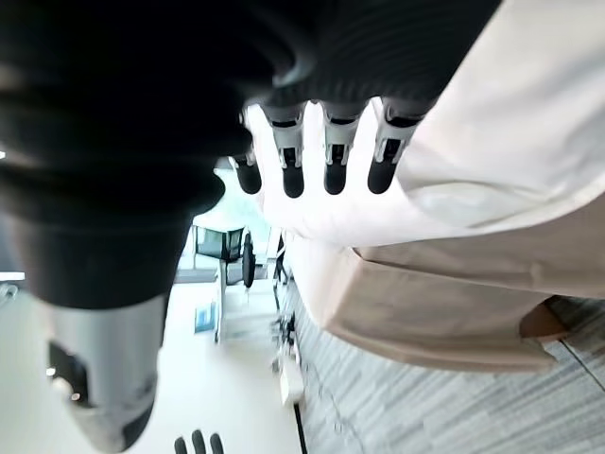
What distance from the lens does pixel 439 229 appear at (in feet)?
0.91

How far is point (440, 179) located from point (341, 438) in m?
1.98

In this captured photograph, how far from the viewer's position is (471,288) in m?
0.43

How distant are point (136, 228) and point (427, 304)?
1.482 feet

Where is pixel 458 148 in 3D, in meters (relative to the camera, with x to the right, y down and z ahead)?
(0.131, -0.072, 0.229)

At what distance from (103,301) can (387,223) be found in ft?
0.89

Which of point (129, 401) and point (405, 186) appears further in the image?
point (405, 186)

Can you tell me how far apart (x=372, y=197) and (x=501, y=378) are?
82.2 cm

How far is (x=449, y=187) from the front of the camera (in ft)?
0.83

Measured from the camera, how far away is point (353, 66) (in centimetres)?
7.1

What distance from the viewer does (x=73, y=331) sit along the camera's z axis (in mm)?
89

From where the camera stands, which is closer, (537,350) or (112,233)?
(112,233)

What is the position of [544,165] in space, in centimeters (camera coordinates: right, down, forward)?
(18.1, -5.4, 21.0)

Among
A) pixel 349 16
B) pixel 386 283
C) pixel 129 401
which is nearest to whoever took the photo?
pixel 349 16

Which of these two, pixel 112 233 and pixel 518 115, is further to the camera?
pixel 518 115

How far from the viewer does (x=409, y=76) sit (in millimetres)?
76

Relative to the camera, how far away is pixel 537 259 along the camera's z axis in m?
0.39

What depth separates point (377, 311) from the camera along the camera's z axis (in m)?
0.43

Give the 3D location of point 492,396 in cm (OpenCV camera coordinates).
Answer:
(57.4, 43.4, 83.2)

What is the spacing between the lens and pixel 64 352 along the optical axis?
9.4cm

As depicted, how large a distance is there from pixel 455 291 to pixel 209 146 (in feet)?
1.50

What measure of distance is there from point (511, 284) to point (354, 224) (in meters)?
0.26

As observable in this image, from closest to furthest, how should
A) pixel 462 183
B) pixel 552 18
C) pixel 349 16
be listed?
pixel 349 16 → pixel 552 18 → pixel 462 183
